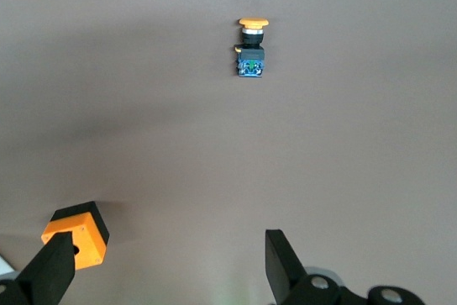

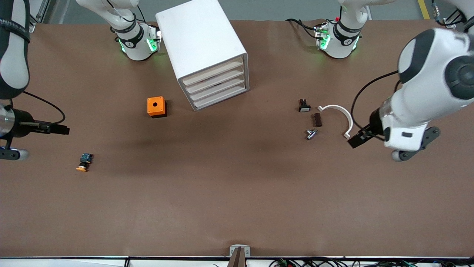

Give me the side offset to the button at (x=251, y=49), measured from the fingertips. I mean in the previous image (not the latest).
97 mm to the right
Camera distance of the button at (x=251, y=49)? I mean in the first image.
447 mm
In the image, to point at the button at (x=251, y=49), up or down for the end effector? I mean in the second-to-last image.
up
